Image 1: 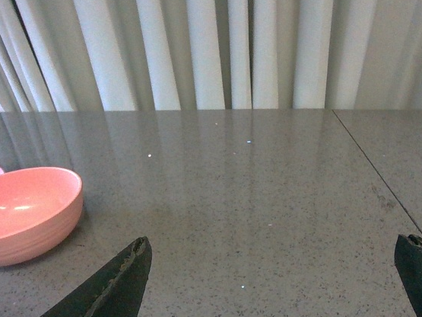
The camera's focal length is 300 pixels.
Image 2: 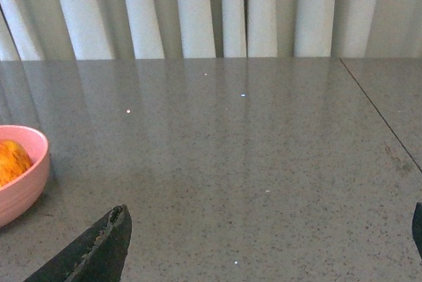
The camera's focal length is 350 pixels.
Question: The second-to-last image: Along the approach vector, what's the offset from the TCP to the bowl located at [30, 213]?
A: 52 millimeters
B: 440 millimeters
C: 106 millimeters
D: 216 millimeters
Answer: D

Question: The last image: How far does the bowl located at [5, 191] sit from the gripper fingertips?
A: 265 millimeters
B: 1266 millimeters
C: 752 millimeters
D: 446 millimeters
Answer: A

